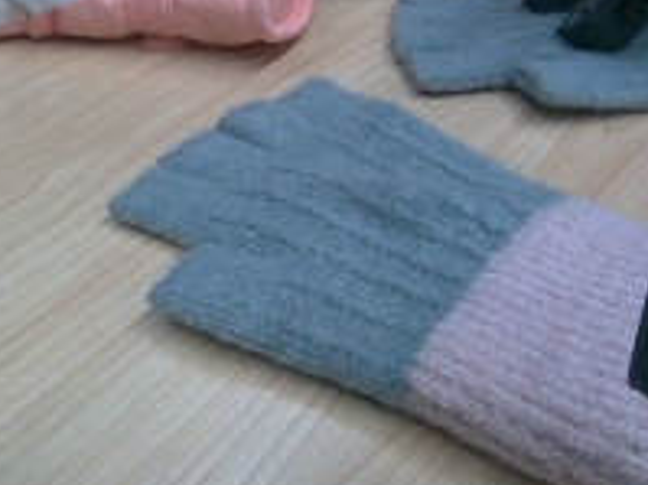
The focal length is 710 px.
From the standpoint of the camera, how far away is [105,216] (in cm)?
20.7

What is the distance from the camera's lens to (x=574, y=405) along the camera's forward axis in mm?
141

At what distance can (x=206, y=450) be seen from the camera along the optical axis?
0.484 feet

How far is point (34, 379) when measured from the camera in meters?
0.159

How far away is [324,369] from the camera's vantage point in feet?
0.520

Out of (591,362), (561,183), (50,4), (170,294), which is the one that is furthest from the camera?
(50,4)

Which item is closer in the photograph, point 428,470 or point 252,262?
point 428,470

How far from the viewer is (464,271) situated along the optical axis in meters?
0.174

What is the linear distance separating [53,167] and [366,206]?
4.19 inches

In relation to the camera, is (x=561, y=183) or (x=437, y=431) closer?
(x=437, y=431)

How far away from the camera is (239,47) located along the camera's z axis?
0.984ft

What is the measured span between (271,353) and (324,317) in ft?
0.048

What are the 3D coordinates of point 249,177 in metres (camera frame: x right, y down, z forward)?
(-0.023, -0.019, 0.210)

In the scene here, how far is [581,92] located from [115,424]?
191 mm

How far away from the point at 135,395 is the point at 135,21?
0.184m

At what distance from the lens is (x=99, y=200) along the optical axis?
21.3 centimetres

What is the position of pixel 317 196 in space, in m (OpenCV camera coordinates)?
(-0.003, -0.013, 0.200)

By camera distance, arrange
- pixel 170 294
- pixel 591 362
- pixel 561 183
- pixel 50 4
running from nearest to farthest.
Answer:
pixel 591 362 < pixel 170 294 < pixel 561 183 < pixel 50 4

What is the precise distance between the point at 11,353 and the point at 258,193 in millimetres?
80

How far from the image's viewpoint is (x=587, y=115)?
261 mm

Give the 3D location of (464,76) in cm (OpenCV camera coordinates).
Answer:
(5.0, -6.1, 26.7)

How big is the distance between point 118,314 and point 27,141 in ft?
0.321

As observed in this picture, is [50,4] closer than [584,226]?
No
